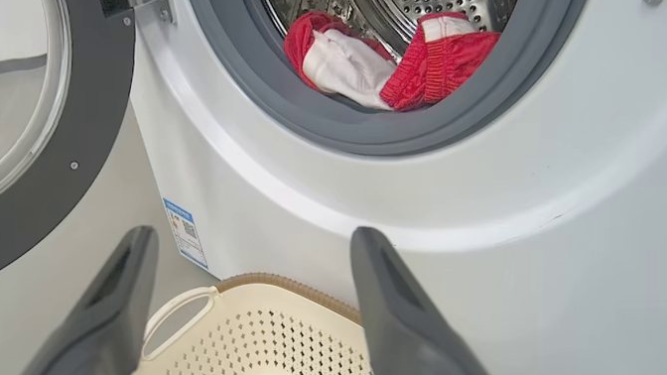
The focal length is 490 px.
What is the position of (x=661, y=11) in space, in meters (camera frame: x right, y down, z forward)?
(0.147, -0.080, 0.248)

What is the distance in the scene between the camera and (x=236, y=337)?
533mm

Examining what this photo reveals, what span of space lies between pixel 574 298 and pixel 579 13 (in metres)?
0.171

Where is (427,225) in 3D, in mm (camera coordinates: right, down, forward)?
(71, 30, 397)

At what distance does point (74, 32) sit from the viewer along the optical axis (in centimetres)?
40.5

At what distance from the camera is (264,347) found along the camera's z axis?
552 mm

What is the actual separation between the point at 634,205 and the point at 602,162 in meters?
0.027

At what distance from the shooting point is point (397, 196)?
0.406m

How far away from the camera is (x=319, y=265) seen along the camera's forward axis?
0.487 meters

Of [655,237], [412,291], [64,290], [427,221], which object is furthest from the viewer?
[64,290]

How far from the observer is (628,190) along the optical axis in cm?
28.0

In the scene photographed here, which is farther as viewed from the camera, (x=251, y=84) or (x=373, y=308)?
(x=251, y=84)

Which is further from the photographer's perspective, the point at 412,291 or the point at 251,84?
the point at 251,84

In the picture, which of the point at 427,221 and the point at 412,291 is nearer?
the point at 412,291

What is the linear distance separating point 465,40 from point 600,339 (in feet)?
0.735

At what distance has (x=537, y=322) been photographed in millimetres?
362

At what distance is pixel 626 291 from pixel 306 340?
0.308 meters

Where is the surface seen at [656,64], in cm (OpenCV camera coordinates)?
(15.0, -5.8, 25.9)

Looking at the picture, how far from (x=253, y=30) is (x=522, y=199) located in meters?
0.282

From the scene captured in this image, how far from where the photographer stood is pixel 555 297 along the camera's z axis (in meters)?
0.342

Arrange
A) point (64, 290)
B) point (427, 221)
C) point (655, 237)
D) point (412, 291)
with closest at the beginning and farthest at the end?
1. point (412, 291)
2. point (655, 237)
3. point (427, 221)
4. point (64, 290)

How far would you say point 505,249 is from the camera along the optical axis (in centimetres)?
34.6

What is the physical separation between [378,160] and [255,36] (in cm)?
17.6
